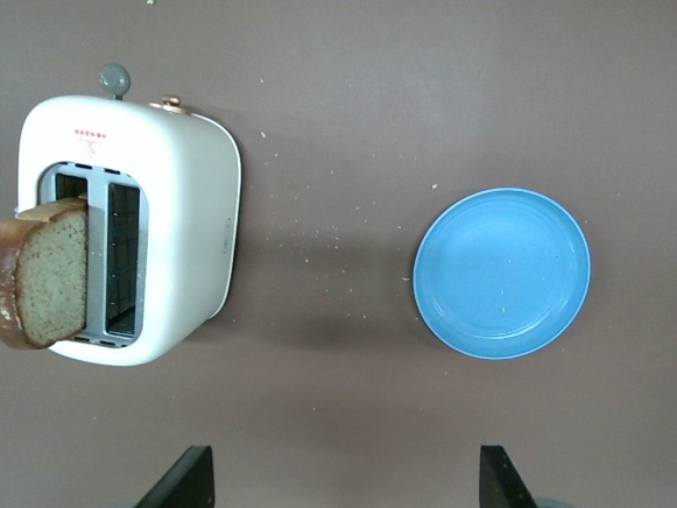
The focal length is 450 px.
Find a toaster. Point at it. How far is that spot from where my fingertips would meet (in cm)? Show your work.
Where the fingertips would meet: at (348, 455), depth ≈ 16.4 cm
Toaster: at (156, 168), depth ≈ 34.7 cm
Forward = object depth - fingertip depth = 34.7 - 16.4 = 18.3 cm
Right of the fingertips ≈ -16.0 cm
Down from the fingertips ≈ -15.2 cm
Distance = √(forward² + right² + down²) = √(18.3² + (-16.0)² + (-15.2)²) = 28.7 cm
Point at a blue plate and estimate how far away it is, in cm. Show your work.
Position in the image: (501, 279)
Edge pixels: (438, 337), (565, 210)
Size in pixels = √((565 - 438)² + (337 - 210)²) = 180 px
Real size ≈ 19.8 cm
Distance = focal length × real size / size in pixels = 450 × 19.8 / 180 = 49.5 cm
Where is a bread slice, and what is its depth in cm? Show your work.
Position in the image: (44, 241)
Edge pixels: (43, 204), (43, 347)
Size in pixels = 347 - 204 = 143 px
Real size ≈ 10.7 cm
Distance = focal length × real size / size in pixels = 450 × 10.7 / 143 = 33.7 cm
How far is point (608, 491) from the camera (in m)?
0.603
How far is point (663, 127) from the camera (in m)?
0.485
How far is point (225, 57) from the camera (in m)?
0.472
